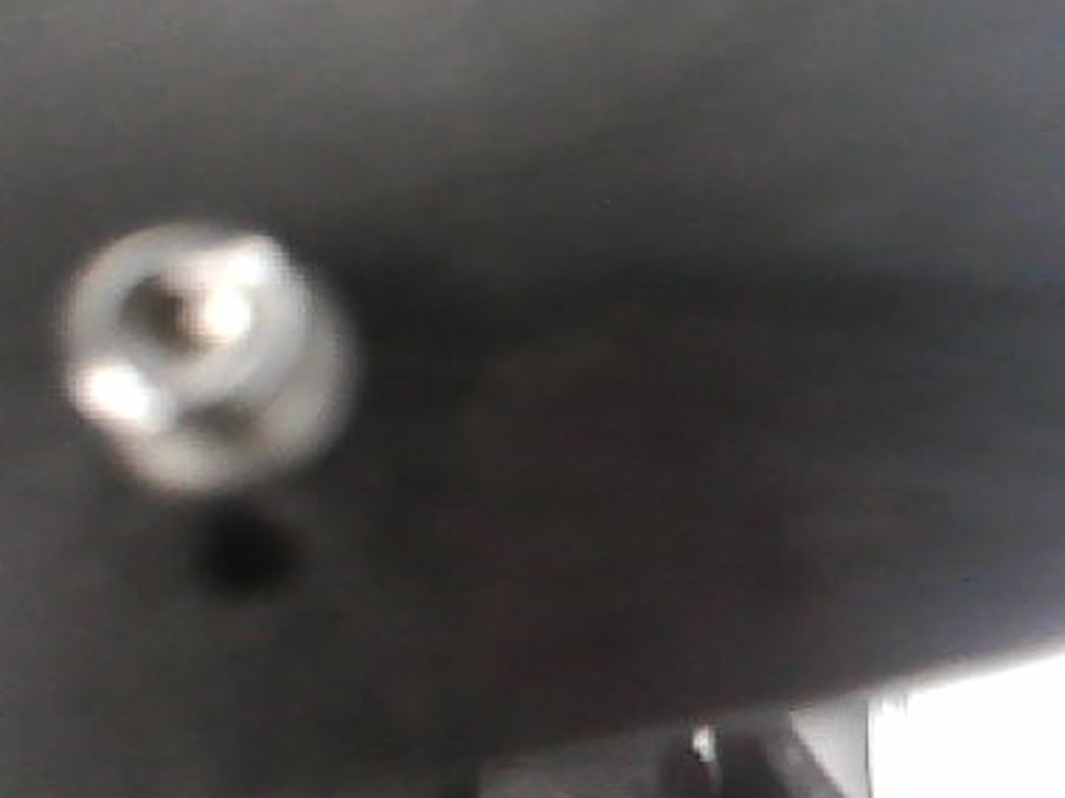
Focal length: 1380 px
Q1. Check whether the width of the screw is under 6 cm.
A1. Yep

Q2. At what distance from the camera does the screw appear? Give it in centimetres. No need to be exact.
A2. 14 cm

